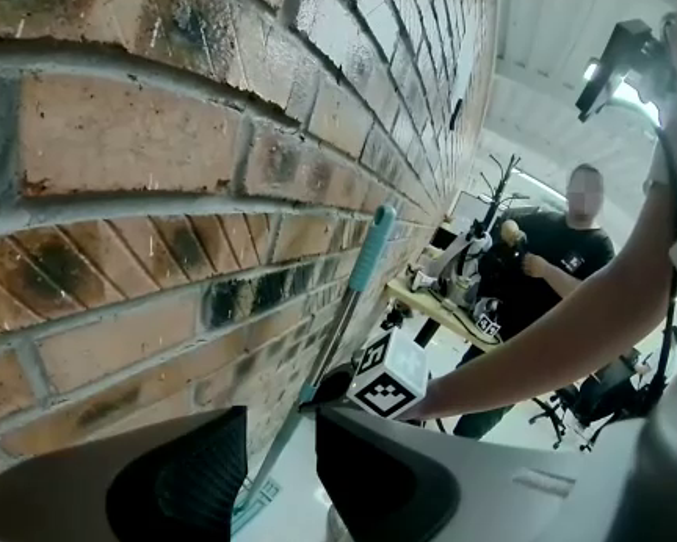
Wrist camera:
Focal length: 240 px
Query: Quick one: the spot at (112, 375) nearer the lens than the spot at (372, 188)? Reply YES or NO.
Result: YES.
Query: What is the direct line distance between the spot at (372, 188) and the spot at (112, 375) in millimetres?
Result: 390
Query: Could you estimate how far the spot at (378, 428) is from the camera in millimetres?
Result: 71
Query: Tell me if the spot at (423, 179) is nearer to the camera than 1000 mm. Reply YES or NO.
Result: YES.
